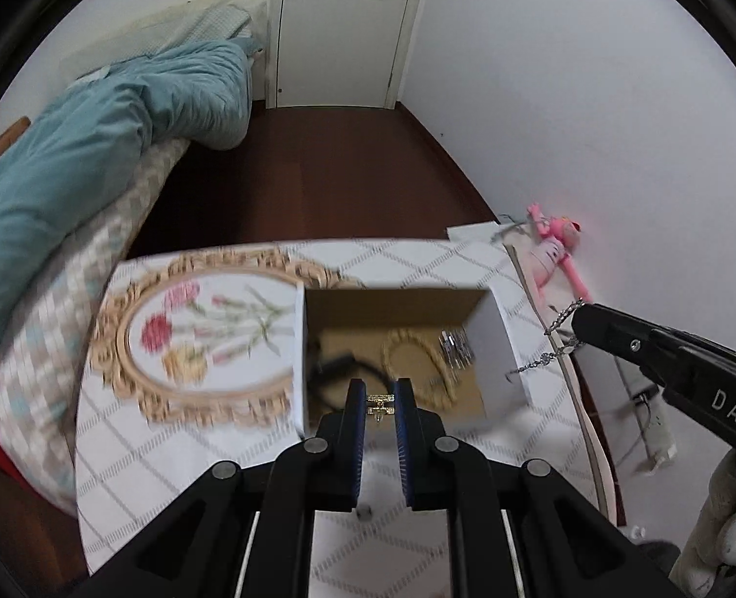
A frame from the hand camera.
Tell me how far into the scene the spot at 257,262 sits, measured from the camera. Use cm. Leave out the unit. 33.3
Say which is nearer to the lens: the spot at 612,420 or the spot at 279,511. spot at 279,511
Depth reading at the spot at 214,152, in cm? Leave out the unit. 127.5
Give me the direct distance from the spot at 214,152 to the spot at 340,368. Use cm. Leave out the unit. 152.2
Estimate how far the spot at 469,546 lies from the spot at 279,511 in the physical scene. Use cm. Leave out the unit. 3.9
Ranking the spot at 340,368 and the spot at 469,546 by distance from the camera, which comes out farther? spot at 340,368
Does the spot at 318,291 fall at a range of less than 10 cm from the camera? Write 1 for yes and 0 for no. 0
